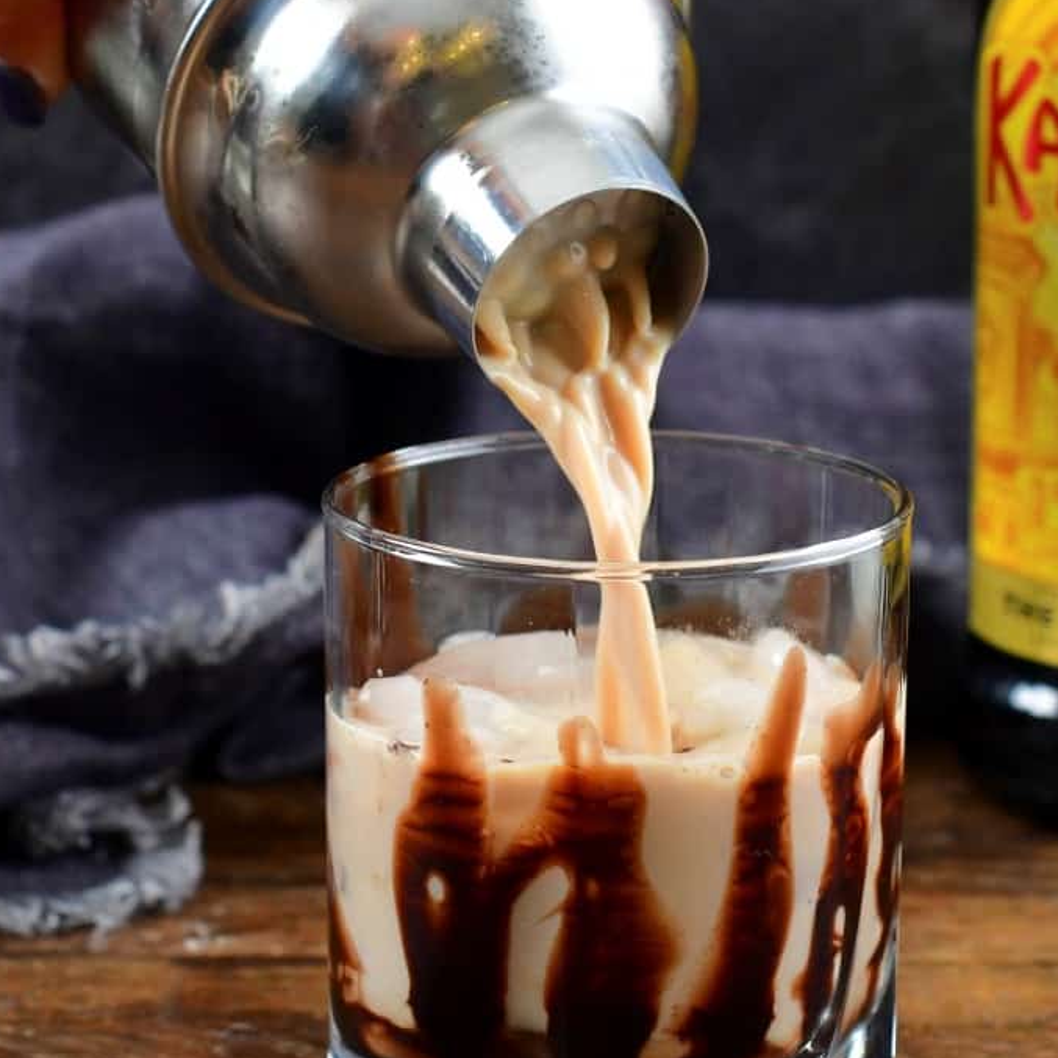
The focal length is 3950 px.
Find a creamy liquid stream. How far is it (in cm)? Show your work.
Location: (597, 428)
Edge pixels: (575, 214), (635, 750)
Apparent size = sqrt((635 - 575)^2 + (750 - 214)^2) = 539 px
Actual size: about 7.7 cm
Distance from the camera = focal length * actual size / apparent size = 3950 * 7.7 / 539 = 56.4 cm
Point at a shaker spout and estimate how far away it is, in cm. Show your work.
Location: (543, 207)
Edge pixels: (405, 225), (682, 196)
Apparent size = sqrt((682 - 405)^2 + (225 - 196)^2) = 279 px
Actual size: about 3.9 cm
Distance from the camera = focal length * actual size / apparent size = 3950 * 3.9 / 279 = 55.2 cm
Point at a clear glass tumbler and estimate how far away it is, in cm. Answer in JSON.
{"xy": [605, 866], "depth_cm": 54.1}
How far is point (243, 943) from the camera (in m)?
0.66
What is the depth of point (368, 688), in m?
0.56
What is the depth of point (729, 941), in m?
0.55
